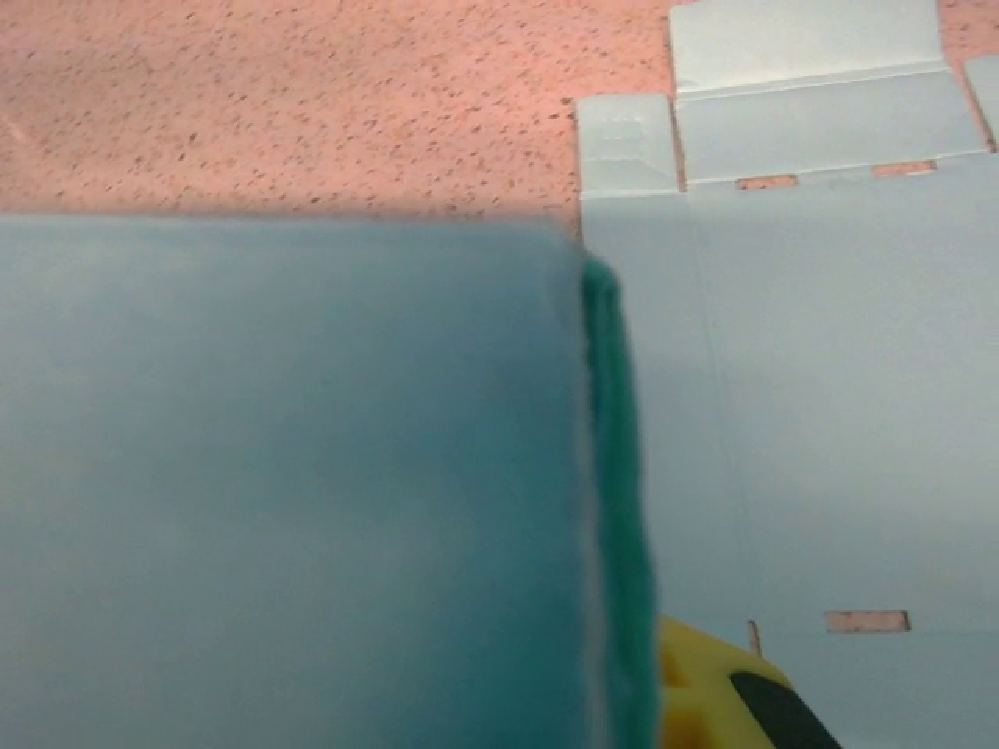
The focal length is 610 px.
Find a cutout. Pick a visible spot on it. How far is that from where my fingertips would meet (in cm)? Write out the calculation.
Where the fingertips would meet: pixel (510, 607), depth ≈ 9.3 cm
Cutout: pixel (845, 623), depth ≈ 15.7 cm
Ahead = object depth - fingertip depth = 15.7 - 9.3 = 6.4 cm
Right of the fingertips ≈ 8.8 cm
Down from the fingertips ≈ 2.8 cm
Straight-line distance = sqrt(ahead^2 + right^2 + down^2) = sqrt(6.4^2 + 8.8^2 + 2.8^2) = 11.2 cm
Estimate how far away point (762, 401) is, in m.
0.184
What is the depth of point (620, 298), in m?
0.207
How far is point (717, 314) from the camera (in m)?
0.198
